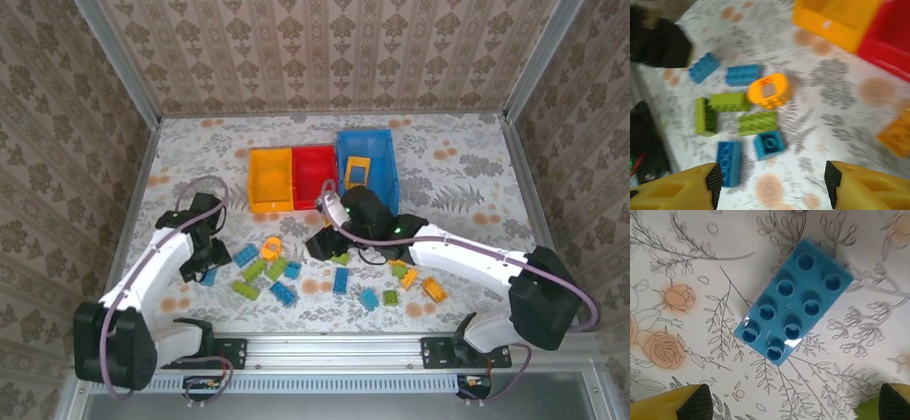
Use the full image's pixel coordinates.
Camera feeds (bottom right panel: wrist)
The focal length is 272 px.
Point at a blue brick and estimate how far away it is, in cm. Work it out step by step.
Location: (793, 300)
Opposite edges: (756, 350), (830, 256)
Size in pixels = sqrt((830 - 756)^2 + (350 - 256)^2) = 120 px
Physical size ≈ 6.3 cm
Depth = focal length * physical size / size in pixels = 272 * 6.3 / 120 = 14.3 cm
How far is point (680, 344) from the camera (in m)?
0.174
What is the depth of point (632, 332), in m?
0.176
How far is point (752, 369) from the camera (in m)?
0.173
